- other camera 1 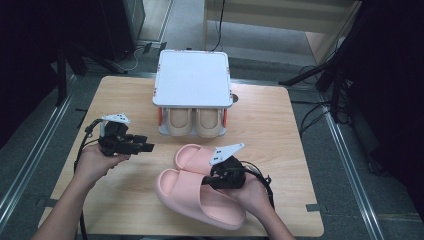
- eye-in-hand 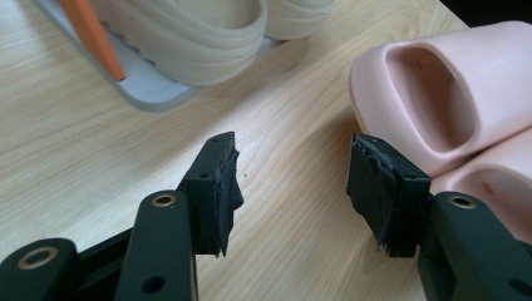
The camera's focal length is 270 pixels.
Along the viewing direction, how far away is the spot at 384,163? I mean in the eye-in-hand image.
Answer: Its depth is about 84 millimetres.
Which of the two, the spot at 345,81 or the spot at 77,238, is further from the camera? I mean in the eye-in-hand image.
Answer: The spot at 345,81 lies farther out.
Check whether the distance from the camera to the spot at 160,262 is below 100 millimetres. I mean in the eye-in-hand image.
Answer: Yes
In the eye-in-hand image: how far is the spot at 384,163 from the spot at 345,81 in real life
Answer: Around 229 millimetres, point to point.
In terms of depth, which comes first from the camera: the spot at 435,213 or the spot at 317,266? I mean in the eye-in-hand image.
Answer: Going with the spot at 435,213.
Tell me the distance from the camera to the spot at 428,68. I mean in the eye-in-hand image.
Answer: Approximately 203 millimetres.
